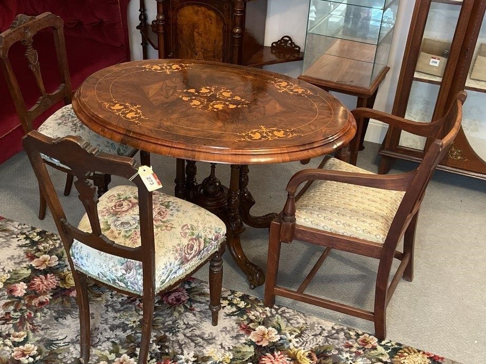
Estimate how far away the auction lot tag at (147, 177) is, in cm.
134.7
